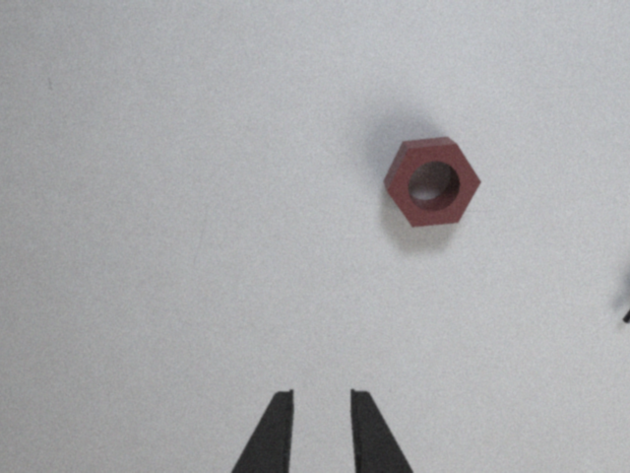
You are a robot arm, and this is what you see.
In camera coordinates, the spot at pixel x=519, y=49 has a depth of 18.7 centimeters.
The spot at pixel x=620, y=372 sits 23.7 centimeters from the camera.
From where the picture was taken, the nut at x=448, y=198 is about 19.8 centimeters away.
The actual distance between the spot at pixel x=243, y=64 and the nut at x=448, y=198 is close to 9.8 centimeters.
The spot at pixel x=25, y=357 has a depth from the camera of 24.5 centimeters.
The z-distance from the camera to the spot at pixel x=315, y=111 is 19.8 centimeters.
